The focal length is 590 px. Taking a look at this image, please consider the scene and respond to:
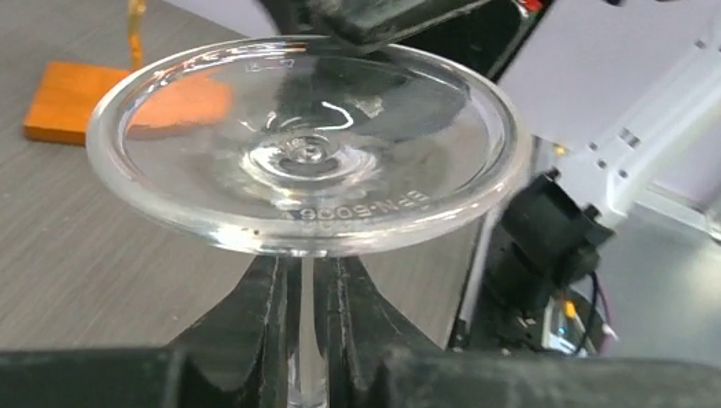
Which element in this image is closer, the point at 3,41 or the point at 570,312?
the point at 570,312

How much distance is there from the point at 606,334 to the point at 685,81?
10.61 inches

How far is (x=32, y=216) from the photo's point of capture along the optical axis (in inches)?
21.03

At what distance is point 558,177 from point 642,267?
0.890 ft

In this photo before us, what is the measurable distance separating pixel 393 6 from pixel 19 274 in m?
0.490

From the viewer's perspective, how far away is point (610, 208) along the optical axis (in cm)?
50.7

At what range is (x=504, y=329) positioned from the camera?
0.588 metres

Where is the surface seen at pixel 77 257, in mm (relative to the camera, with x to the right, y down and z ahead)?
(-256, 48, 518)

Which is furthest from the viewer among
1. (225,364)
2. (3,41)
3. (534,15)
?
(3,41)

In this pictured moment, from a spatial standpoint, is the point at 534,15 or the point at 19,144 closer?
the point at 534,15

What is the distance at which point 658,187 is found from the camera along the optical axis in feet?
2.789

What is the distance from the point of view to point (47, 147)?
1.957 feet

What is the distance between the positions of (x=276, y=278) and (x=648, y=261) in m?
0.726

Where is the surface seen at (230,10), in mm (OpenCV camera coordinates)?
(-195, -288, 858)

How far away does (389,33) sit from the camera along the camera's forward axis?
0.117m

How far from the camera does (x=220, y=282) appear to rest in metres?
0.549

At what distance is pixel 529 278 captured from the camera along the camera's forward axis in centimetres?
58.2

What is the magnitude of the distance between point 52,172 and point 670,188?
0.789 meters

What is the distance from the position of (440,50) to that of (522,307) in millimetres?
451

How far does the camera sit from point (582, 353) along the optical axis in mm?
603

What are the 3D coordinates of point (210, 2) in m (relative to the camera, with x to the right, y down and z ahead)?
(-0.224, -0.301, 0.857)

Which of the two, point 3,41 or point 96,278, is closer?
point 96,278

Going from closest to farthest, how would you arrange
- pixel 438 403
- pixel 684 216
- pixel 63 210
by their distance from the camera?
pixel 438 403
pixel 63 210
pixel 684 216
